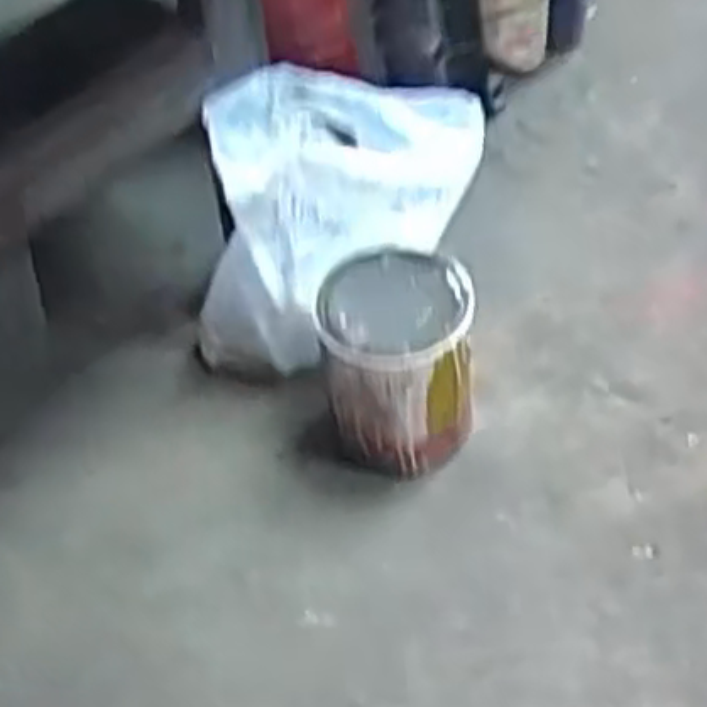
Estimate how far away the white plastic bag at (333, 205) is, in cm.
134.0
